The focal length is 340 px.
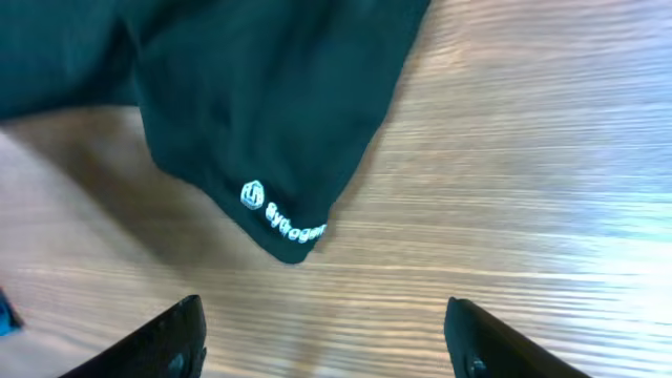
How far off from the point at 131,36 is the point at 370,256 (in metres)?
0.223

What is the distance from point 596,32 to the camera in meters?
0.151

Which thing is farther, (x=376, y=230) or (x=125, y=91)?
(x=125, y=91)

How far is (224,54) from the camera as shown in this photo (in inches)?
8.42

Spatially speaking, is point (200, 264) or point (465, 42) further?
point (200, 264)

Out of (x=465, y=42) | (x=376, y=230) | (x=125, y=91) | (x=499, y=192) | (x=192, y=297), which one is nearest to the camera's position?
(x=192, y=297)

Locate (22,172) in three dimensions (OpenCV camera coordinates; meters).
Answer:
(-0.308, -0.015, 0.335)

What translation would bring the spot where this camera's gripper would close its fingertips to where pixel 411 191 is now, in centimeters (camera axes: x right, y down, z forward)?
(4.8, -3.3, 11.2)

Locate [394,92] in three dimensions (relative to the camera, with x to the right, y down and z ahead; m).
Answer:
(0.034, -0.053, 0.188)

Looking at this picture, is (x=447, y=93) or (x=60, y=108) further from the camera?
(x=60, y=108)

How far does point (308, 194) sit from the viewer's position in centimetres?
22.1

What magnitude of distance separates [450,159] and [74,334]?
49.9cm

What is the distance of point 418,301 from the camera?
235mm

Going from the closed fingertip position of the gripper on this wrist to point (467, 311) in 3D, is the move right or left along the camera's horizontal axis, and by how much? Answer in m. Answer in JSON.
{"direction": "right", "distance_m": 0.033}

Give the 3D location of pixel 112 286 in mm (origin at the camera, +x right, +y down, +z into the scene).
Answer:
(-231, 103, 355)

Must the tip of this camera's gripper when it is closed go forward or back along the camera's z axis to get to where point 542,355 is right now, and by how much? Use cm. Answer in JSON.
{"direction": "back", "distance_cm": 3.3}

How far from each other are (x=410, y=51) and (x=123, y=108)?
0.714 feet

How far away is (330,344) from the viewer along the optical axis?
0.915 feet

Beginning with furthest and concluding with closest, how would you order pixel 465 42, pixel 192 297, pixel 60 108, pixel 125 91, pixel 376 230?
1. pixel 60 108
2. pixel 125 91
3. pixel 376 230
4. pixel 465 42
5. pixel 192 297

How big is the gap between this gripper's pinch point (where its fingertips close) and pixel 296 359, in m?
0.238

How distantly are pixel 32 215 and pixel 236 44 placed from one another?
1.053 feet

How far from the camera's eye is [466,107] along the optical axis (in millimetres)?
180

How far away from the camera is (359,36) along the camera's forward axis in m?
0.183

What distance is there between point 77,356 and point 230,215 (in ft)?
1.247

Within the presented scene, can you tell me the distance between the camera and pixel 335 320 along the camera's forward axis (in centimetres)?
26.7

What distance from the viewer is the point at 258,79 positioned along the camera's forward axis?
21.2cm

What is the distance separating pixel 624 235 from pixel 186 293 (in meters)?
0.330
